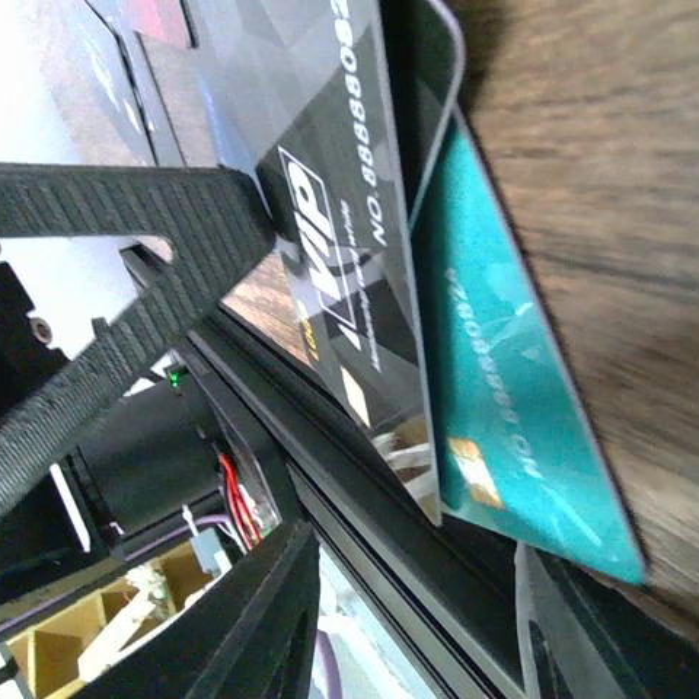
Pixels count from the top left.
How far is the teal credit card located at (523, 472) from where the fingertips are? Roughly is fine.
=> 3 centimeters.
